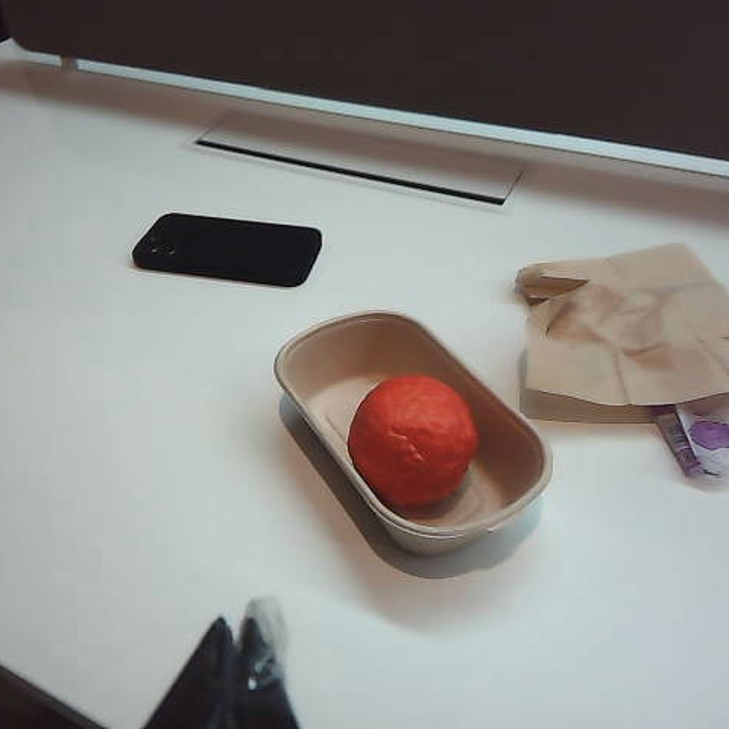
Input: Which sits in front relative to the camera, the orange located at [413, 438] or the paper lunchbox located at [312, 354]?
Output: the orange
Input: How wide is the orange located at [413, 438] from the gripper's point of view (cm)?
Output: approximately 7.4 cm
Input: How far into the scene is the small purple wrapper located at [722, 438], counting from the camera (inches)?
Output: approximately 17.3 in
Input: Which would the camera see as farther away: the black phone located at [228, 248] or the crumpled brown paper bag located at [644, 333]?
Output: the black phone
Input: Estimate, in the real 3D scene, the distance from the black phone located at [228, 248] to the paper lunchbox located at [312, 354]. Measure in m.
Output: approximately 0.194 m
